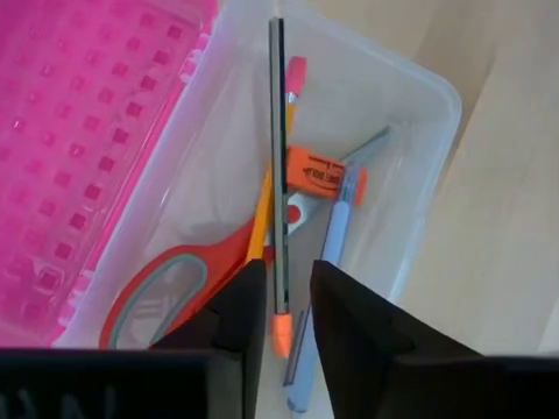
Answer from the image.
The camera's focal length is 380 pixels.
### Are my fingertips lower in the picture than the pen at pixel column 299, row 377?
nope

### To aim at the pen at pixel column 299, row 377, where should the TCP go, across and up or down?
right by 0.6 inches and down by 3.9 inches

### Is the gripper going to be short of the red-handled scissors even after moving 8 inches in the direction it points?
nope

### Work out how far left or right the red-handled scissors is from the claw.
left by 2.4 inches

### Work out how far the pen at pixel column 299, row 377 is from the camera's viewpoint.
8.1 inches

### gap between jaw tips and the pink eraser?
5.9 inches

